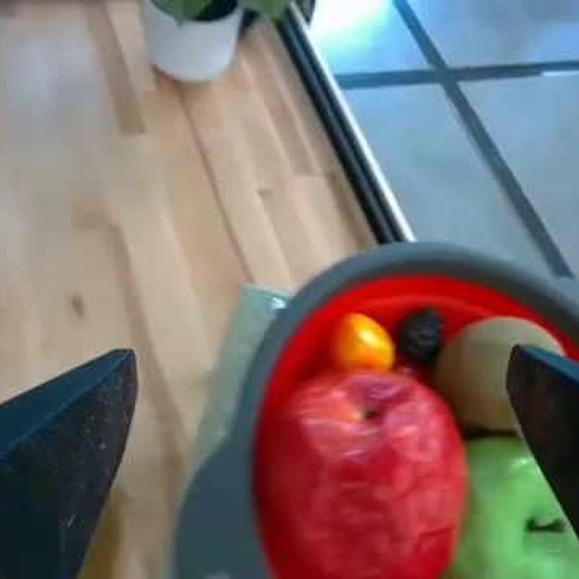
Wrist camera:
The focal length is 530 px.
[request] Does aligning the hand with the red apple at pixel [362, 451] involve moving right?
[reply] Yes
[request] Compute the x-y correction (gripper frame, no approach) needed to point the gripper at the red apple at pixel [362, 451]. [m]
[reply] To line the gripper up with the red apple at pixel [362, 451] in its own frame, it should move 0.013 metres to the right and 0.053 metres down.
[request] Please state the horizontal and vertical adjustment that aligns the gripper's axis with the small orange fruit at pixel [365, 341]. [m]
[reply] Shift 0.023 metres to the right and 0.046 metres down.
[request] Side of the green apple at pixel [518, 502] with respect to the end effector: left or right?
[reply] Right, I think.
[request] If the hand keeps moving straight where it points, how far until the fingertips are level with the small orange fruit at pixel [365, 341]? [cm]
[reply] About 10.7 centimetres along the axis.
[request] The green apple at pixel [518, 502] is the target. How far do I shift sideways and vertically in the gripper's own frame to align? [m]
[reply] In gripper coordinates, pointing the fingers straight at the green apple at pixel [518, 502] calls for a shift of 0.080 metres to the right and 0.096 metres down.
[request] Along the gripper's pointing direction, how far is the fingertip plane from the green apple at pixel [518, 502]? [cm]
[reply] Close to 6.6 centimetres.
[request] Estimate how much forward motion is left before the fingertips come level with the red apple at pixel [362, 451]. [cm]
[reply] Something like 4.2 centimetres.
